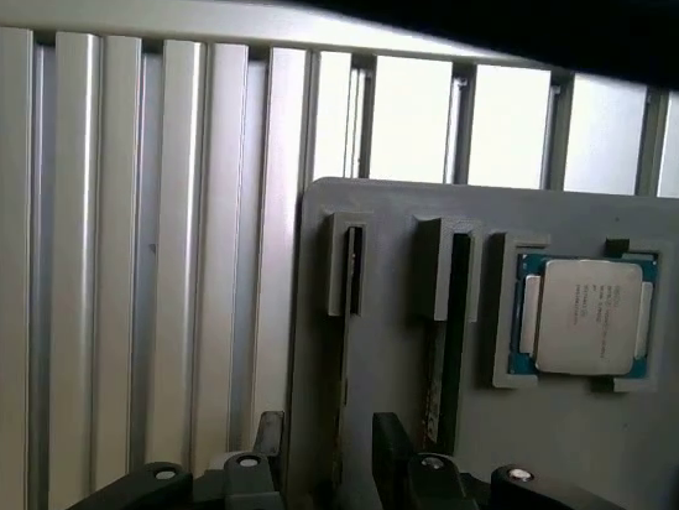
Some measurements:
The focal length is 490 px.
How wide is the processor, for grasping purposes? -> roughly 5.1 cm
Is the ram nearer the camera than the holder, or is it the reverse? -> the ram
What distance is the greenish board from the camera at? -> roughly 18.0 cm
